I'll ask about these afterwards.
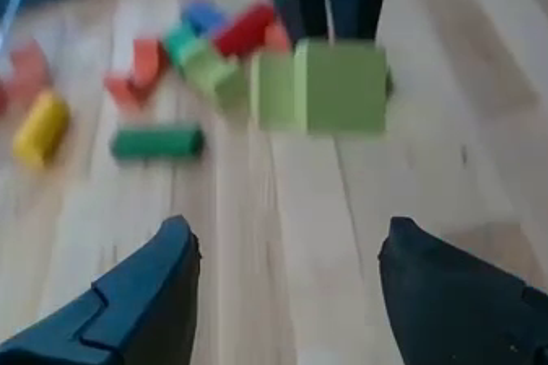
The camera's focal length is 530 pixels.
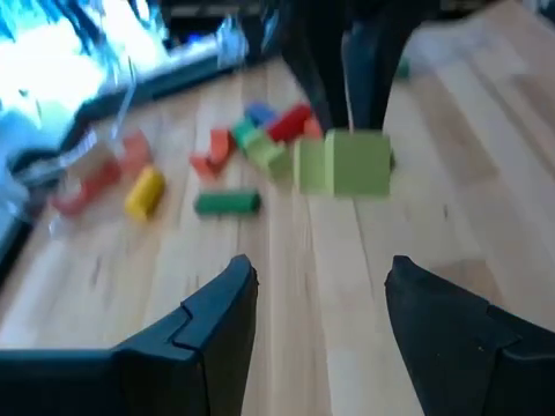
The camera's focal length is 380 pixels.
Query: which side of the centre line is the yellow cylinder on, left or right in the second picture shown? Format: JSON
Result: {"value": "left"}
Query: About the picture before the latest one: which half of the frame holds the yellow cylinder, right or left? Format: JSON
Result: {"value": "left"}
